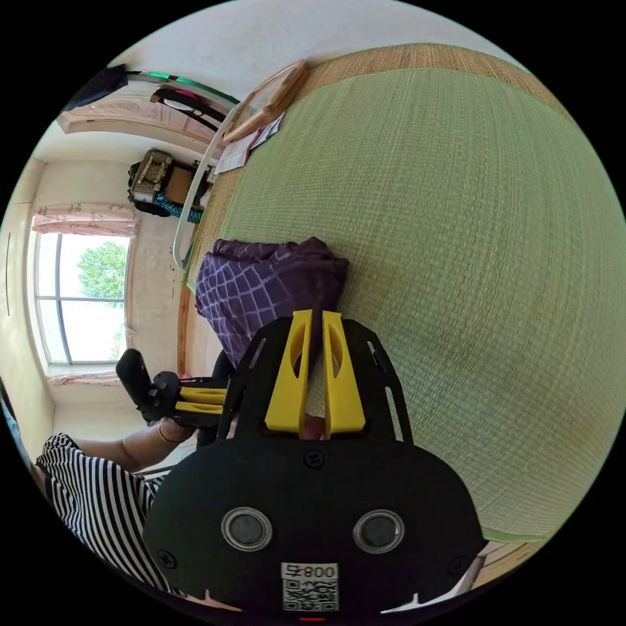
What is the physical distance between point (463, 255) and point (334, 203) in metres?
0.25

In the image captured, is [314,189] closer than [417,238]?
No

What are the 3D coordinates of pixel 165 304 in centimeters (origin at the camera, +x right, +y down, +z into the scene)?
(-290.0, -30.6, 295.4)

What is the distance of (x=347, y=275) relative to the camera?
304mm

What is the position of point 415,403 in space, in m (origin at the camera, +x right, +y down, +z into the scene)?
(0.152, 0.123, 0.224)

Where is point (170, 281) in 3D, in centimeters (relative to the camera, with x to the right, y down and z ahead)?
(-268.0, -72.8, 284.1)

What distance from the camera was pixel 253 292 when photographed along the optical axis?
34.1 centimetres

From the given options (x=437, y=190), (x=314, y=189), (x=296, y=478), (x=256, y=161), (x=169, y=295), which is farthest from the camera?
(x=169, y=295)

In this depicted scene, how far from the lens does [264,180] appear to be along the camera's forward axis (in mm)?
467

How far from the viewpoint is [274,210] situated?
43.4cm

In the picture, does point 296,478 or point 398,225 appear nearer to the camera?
point 296,478

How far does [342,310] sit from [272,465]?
27.9cm

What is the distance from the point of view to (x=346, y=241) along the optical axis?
0.31m

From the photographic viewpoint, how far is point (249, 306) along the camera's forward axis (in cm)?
35.3

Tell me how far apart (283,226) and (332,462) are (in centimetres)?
46.2

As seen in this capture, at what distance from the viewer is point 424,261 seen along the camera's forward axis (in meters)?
0.23

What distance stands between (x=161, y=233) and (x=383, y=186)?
11.790 feet

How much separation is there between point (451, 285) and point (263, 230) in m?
0.46

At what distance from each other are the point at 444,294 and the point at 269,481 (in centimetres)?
27.0

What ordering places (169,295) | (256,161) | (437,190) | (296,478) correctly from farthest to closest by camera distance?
(169,295)
(256,161)
(437,190)
(296,478)

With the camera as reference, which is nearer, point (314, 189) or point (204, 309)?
point (314, 189)

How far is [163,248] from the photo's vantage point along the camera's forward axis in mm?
2446

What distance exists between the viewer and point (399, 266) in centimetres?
25.0
